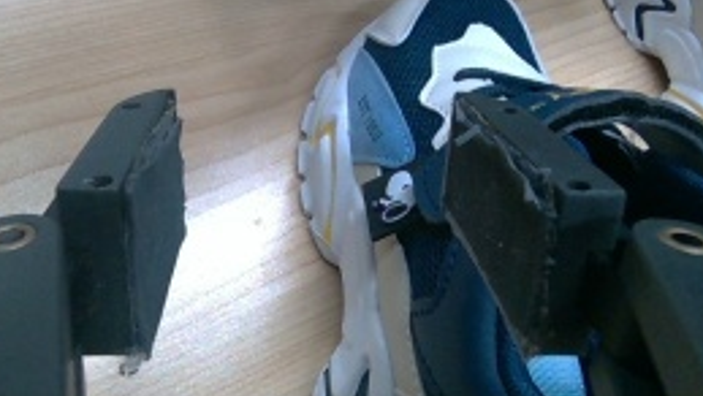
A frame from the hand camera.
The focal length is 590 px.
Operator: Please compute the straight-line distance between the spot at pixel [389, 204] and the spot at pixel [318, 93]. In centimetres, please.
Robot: Best guess: 8.0 centimetres.
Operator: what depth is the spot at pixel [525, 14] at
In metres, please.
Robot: Looks like 0.321 metres.
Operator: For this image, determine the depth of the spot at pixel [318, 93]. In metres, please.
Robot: 0.218 metres, roughly.
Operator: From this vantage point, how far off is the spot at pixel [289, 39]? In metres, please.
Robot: That's 0.237 metres.
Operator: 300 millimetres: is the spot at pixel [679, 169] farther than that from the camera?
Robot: No.
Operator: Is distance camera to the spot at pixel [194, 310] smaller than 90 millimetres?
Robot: No.
